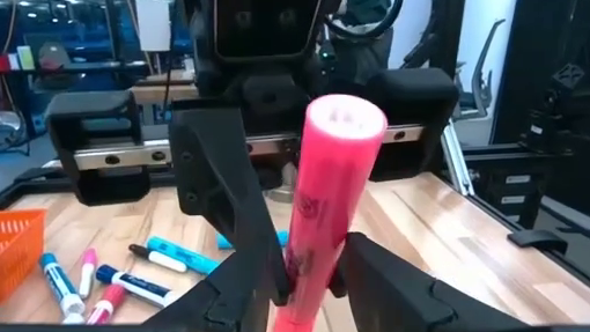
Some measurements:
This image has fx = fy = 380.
(1) For the pink plastic Sharpie highlighter seen at [346, 120], what's the left/right correction for the gripper? In centimeters, please.
Solution: right 0.6 centimetres
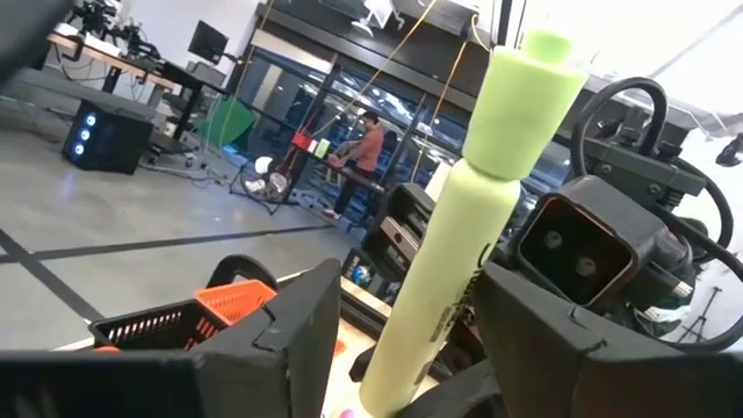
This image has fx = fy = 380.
(2) For the green marker, what's the left/right correction for the gripper?
A: left 2.1 centimetres
B: right 2.1 centimetres
Solution: B
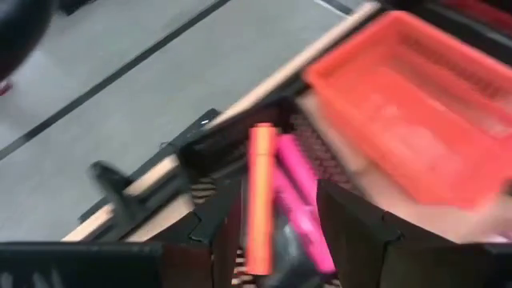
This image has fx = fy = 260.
(3) For the orange bin seen at [413, 90], what's the left/right correction for the gripper?
A: right 14.3 centimetres
B: left 14.3 centimetres
Solution: A
